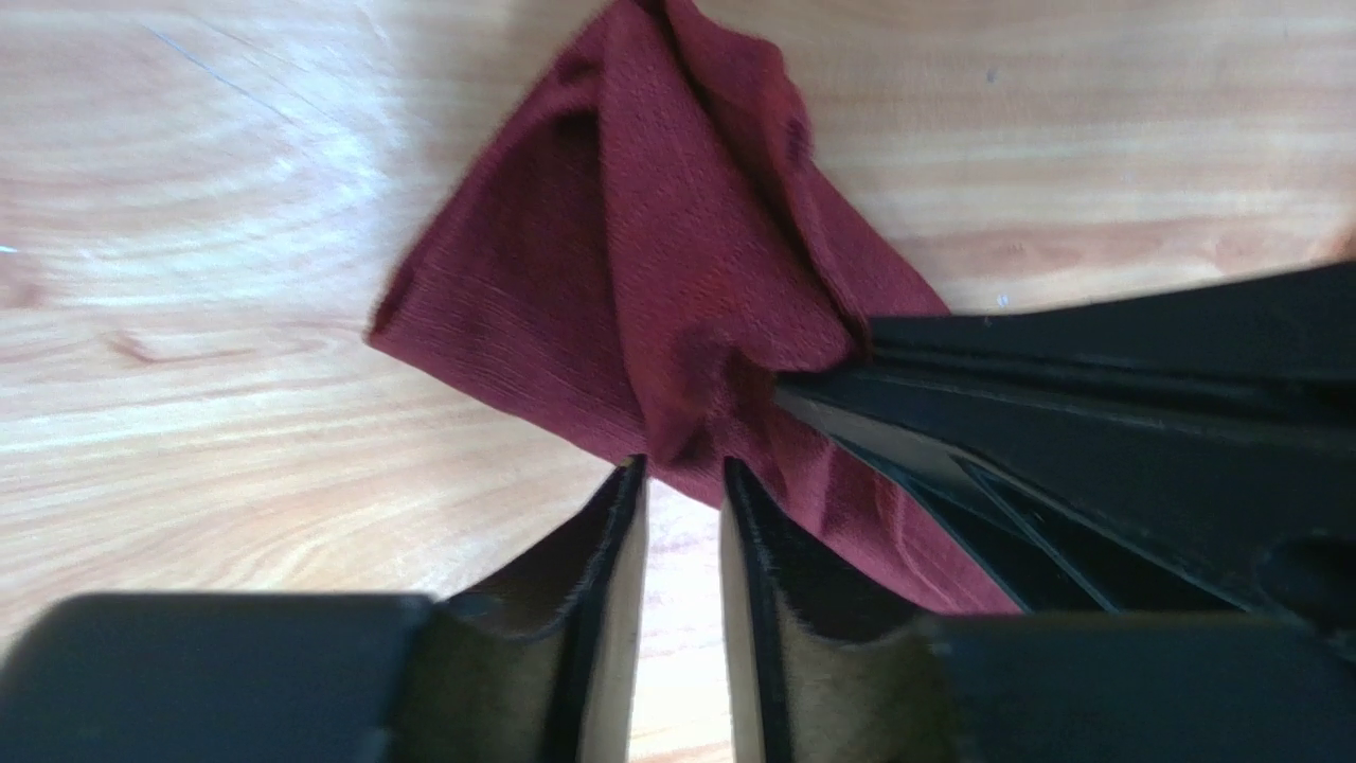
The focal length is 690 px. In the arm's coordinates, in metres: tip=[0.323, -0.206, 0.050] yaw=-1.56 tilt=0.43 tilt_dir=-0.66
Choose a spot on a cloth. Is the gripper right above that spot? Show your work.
Cloth: at (647, 266)
Where the gripper would land: (680, 466)
Offset right in the image ≈ -0.005 m
Offset up in the image ≈ 0.048 m
Image right, in the arm's axes = (cos(yaw), sin(yaw)) = (cos(-1.56), sin(-1.56)) = (0.011, -1.000)
Image up, in the arm's axes = (-sin(yaw), cos(yaw)) = (1.000, 0.011)
Move = offset right × image right + offset up × image up = -0.005 × (0.011, -1.000) + 0.048 × (1.000, 0.011) = (0.048, 0.006) m
Target = tip + move = (0.323, -0.206) + (0.048, 0.006) = (0.371, -0.200) m
Distance to move = √(0.048² + 0.006²) = 0.048 m
Lined up (within 0.02 m)? 0.048 ≥ 0.02, so no
